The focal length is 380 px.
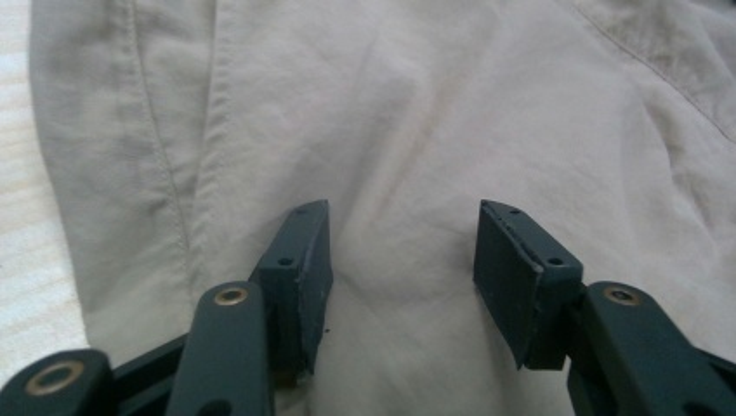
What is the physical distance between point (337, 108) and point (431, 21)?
0.080m

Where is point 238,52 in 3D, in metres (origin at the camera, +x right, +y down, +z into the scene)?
(-0.044, -0.053, 0.127)

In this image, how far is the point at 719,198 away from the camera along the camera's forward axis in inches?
6.61

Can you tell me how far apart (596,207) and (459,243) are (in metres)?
0.070

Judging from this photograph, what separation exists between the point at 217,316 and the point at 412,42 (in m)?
0.145

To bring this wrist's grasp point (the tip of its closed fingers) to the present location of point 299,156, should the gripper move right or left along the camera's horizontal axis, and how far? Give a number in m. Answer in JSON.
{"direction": "left", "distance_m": 0.029}

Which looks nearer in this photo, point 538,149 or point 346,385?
point 346,385

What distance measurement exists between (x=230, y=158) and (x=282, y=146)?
0.049 ft

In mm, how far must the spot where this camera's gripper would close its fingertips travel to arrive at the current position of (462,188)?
30

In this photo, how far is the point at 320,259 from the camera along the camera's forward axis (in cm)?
8.5

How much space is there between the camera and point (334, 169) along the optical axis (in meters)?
0.115

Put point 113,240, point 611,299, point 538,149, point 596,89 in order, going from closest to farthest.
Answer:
1. point 611,299
2. point 113,240
3. point 538,149
4. point 596,89

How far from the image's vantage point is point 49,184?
0.105 m

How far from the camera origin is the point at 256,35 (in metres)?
0.135

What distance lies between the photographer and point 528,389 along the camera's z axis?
0.315ft

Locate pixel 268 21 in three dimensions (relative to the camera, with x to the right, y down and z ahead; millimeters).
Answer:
(-38, -71, 142)

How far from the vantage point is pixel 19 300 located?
3.62 inches

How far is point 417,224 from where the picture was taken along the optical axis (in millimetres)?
110

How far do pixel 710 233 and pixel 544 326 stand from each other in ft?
0.470

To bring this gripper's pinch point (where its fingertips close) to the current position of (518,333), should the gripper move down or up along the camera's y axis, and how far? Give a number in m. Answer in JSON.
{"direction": "down", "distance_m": 0.019}

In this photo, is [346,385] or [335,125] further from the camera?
[335,125]

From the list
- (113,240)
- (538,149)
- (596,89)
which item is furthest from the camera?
(596,89)

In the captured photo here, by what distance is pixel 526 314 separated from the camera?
75 mm

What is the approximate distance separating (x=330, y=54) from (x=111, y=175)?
0.087 m

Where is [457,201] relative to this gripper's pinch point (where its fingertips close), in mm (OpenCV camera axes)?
(19, -10, 8)

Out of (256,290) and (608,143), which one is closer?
(256,290)

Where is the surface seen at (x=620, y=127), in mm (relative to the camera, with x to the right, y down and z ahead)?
(117, -38, 173)
